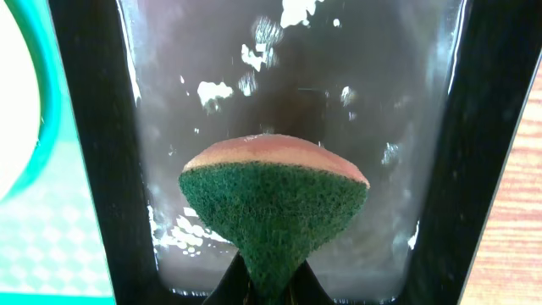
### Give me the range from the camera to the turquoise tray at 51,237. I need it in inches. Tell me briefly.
I'd say 7.4 inches.

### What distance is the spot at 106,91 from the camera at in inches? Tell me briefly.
Approximately 5.3 inches.

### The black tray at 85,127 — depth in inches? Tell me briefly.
4.8 inches, roughly.

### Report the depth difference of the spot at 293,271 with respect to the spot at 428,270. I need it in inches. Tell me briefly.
I'd say -3.8 inches.

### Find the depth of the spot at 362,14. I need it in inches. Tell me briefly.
It's about 5.3 inches away.

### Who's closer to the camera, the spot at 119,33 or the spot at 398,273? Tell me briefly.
It's the spot at 119,33.

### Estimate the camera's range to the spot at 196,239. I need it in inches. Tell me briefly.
Roughly 7.3 inches from the viewpoint.

